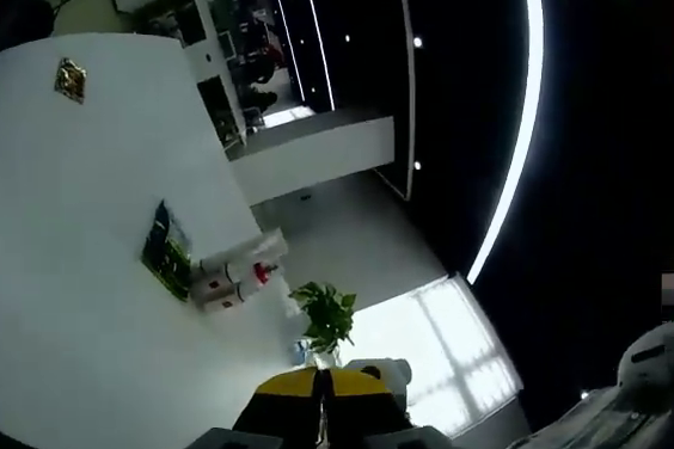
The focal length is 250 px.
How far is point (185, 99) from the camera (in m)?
0.620
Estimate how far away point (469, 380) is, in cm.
204.7
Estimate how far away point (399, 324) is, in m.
2.587
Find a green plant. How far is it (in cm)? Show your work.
Location: (328, 307)
Endpoints: (318, 284), (339, 340)
Size in the image = √((339 - 318)² + (340 - 284)²) = 60 px
True size ≈ 31.2 cm
Distance from the camera = focal length × true size / size in the image = 250 × 31.2 / 60 = 130.0 cm
